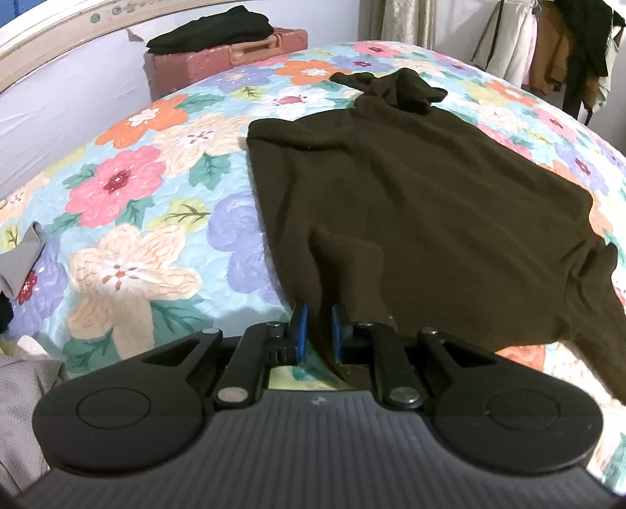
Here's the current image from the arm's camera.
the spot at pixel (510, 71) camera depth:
32.3 inches
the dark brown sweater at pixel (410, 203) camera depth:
11.3 inches
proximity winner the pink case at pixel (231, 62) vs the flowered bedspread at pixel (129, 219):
the flowered bedspread
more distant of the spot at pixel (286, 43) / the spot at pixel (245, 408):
the spot at pixel (286, 43)
